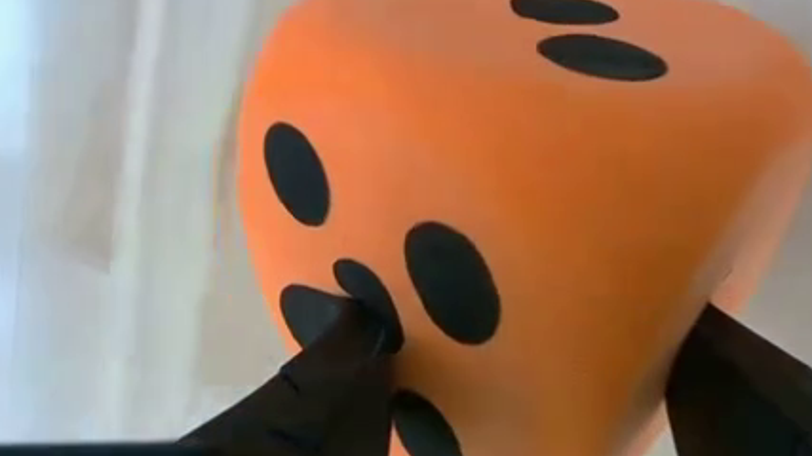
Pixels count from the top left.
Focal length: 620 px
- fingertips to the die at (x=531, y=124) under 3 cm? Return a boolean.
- False
